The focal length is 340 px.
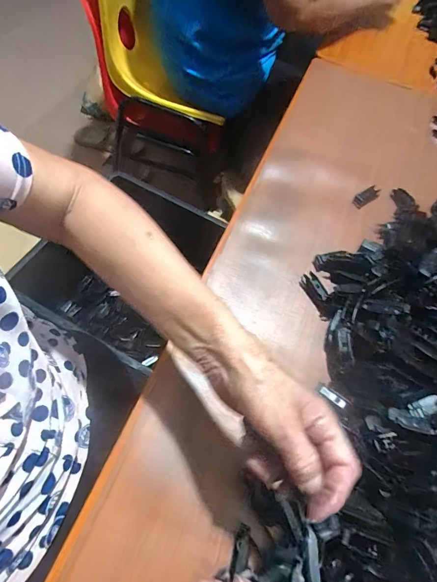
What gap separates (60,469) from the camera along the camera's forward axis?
386 mm

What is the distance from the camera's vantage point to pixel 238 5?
722 millimetres

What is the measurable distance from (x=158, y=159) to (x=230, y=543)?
3.217 feet

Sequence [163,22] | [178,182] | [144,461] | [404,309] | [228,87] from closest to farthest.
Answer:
[144,461] < [404,309] < [163,22] < [228,87] < [178,182]

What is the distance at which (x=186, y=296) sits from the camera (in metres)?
0.274

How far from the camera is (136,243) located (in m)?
0.294

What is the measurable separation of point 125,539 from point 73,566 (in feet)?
0.165

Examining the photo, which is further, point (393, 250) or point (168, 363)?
point (393, 250)

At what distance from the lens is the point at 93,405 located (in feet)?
1.488

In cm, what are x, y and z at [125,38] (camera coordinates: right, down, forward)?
(-25.8, -70.1, 94.6)

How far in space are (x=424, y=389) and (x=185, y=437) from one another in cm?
24.8

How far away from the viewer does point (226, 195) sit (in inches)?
42.58

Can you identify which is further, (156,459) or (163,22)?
(163,22)

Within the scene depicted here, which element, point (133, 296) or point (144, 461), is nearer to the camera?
point (133, 296)

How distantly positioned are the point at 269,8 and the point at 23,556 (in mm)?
998

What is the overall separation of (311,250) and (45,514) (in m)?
0.453

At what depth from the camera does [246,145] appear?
3.338 feet

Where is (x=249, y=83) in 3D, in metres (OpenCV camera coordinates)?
(0.081, -0.546, 0.894)

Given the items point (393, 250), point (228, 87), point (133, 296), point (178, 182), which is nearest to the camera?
point (133, 296)

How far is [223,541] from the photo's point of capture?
310 millimetres

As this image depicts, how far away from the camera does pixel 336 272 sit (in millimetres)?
465

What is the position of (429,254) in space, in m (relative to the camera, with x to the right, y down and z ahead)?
(0.279, -0.048, 0.451)

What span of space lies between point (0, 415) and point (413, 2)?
1.276 meters
